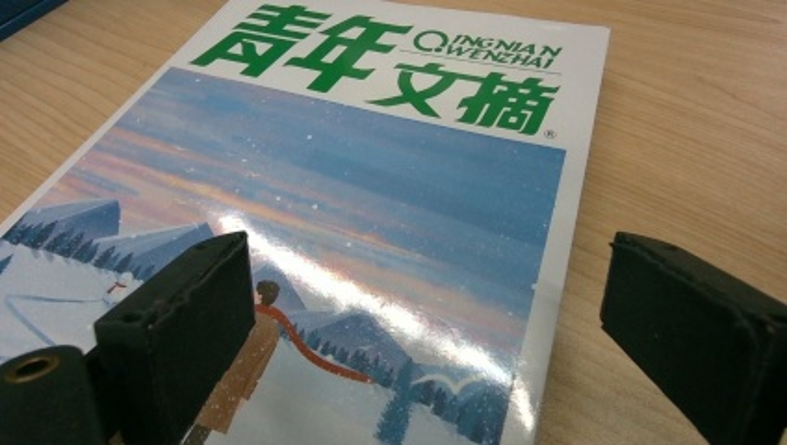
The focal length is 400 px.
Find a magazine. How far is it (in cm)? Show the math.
Pixel: (362, 130)
Endpoints: (34, 192), (569, 253)
Size in the image = sqrt((569 - 34)^2 + (253 - 192)^2) = 538 px
True size ≈ 18.8 cm
Distance = focal length * true size / size in the image = 400 * 18.8 / 538 = 14.0 cm
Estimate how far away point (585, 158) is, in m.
0.135
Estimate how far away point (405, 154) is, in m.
0.143
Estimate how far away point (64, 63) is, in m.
0.218
